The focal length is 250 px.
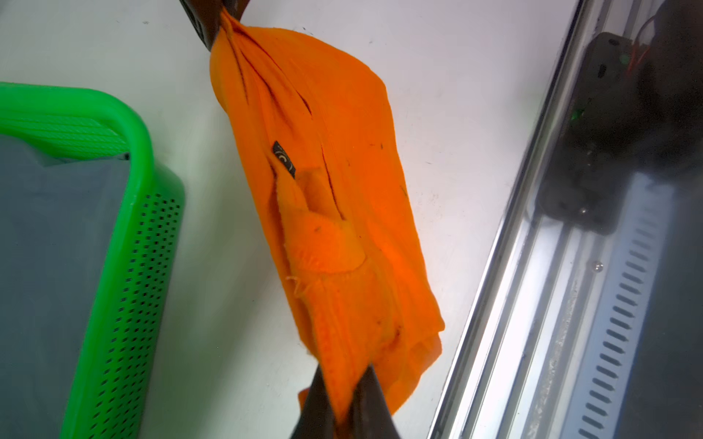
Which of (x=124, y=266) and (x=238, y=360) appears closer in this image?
(x=124, y=266)

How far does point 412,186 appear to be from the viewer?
0.268 meters

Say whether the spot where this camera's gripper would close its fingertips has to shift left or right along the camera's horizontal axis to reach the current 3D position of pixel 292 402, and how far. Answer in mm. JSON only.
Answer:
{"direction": "left", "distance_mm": 55}

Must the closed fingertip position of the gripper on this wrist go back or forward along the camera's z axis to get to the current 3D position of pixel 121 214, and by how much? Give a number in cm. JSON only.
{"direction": "forward", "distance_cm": 8.4}

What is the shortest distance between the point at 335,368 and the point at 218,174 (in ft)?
0.887

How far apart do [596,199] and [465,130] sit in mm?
142

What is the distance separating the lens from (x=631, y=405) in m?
0.226

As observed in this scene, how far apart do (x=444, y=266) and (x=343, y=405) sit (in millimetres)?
215

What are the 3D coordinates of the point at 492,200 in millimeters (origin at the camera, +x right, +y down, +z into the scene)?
(154, -16, 262)

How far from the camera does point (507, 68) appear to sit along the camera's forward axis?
28.0 centimetres

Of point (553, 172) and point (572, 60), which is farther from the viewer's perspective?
point (572, 60)

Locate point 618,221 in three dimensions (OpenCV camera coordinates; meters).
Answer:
(0.268, 0.005, 0.243)

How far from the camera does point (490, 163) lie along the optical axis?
0.267 meters

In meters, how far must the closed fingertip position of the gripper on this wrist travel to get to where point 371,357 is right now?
0.015

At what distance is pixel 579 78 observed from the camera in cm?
26.9

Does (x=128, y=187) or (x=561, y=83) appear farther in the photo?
(x=561, y=83)

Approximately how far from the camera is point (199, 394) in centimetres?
24.9

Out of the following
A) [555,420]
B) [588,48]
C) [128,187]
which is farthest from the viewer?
[588,48]

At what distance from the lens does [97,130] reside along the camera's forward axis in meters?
0.211

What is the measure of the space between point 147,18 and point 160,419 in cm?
44.5

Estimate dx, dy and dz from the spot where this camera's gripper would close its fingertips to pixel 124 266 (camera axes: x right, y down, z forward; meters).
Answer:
(-0.169, -0.015, 0.091)

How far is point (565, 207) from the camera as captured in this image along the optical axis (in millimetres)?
247

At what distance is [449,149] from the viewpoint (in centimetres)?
27.1

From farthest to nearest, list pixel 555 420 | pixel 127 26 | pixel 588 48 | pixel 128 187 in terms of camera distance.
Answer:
pixel 127 26
pixel 588 48
pixel 555 420
pixel 128 187

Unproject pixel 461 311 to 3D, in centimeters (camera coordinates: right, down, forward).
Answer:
(11.5, 9.1, 24.9)

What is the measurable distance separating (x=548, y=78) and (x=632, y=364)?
28.3 centimetres

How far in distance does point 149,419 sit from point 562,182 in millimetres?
477
